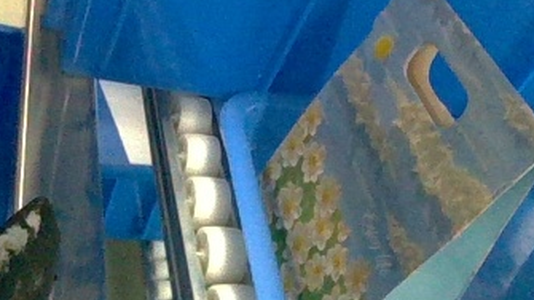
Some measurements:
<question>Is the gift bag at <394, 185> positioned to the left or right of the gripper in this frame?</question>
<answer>right</answer>
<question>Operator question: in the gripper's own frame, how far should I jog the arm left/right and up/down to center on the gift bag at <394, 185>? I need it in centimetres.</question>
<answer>right by 4.2 cm / down by 11.0 cm</answer>
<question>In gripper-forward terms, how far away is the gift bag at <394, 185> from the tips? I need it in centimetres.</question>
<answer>13.4 cm</answer>
